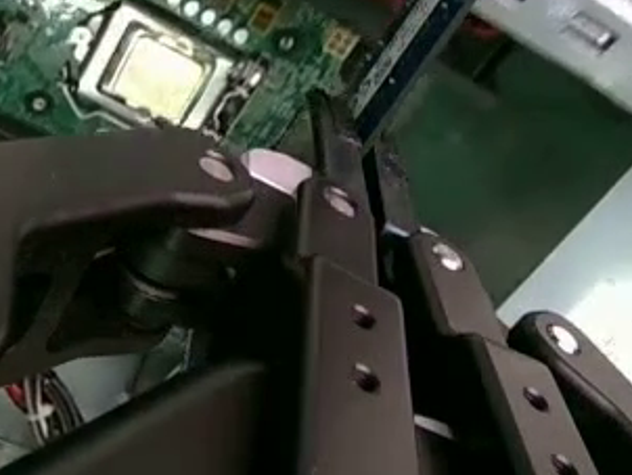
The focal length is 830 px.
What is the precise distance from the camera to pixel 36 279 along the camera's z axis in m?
0.10

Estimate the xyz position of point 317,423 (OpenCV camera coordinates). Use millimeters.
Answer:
(0, 17, 78)

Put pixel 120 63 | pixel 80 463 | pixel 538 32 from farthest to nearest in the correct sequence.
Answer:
pixel 120 63
pixel 538 32
pixel 80 463

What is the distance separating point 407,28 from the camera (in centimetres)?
15.4

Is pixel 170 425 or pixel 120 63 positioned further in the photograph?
pixel 120 63

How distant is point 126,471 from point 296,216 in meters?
0.06

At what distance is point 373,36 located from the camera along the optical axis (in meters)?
0.33

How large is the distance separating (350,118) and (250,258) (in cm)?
5.7

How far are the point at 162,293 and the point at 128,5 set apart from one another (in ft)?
0.76

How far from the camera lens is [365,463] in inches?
2.98

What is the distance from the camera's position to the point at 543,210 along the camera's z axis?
0.763 feet

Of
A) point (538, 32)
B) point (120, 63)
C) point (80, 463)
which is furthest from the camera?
point (120, 63)

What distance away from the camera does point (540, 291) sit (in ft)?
0.75

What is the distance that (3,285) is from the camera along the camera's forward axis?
0.08m

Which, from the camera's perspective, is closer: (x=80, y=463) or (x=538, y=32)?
(x=80, y=463)

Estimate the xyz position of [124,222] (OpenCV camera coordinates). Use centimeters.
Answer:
(-2.3, -0.2, 10.0)

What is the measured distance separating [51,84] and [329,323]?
27.8 cm

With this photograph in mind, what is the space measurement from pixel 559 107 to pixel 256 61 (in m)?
0.13

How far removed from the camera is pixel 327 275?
4.05 inches

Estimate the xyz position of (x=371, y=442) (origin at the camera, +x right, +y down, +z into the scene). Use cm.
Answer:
(0.5, 1.9, 7.9)

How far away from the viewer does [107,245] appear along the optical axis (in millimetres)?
104

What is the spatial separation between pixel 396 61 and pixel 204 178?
59 mm
